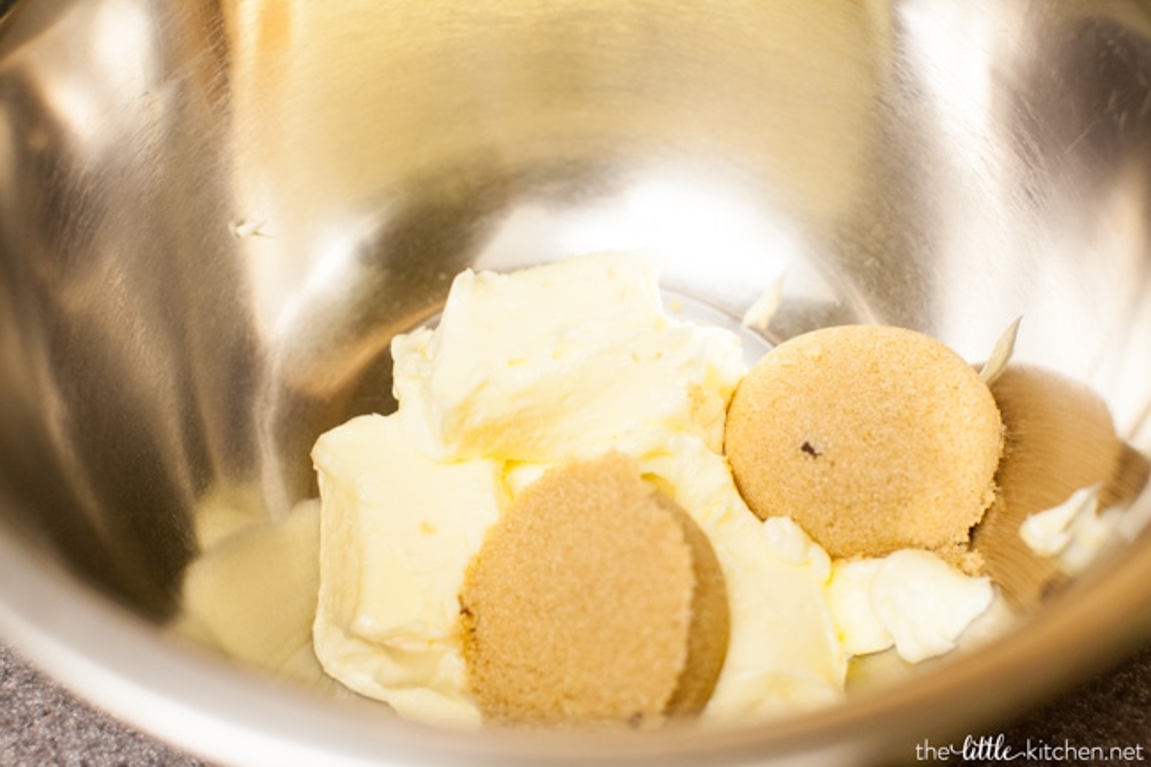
What is the depth value of the scoop of brown sugar at (866, 440)?
A: 14 cm
B: 30 cm
=> B
From this vantage point, how far off is the softened butter chunk at (562, 364)?
A: 32 cm
B: 15 cm
C: 7 cm
=> A
Hey, which is nearer the camera, the spot at pixel (264, 220) or the spot at pixel (916, 544)?
A: the spot at pixel (916, 544)
B: the spot at pixel (264, 220)
=> A
Estimate the distance that separates the softened butter chunk at (562, 364) and the scoop of brown sugar at (866, 440).
A: 6 cm
B: 4 cm
C: 3 cm
=> A
What is the distance between the camera and the spot at pixel (163, 80)?
A: 32 cm
B: 48 cm
=> A
what is distance of the spot at pixel (215, 525) to the camera
A: 32 cm
B: 16 cm
C: 23 cm
=> A
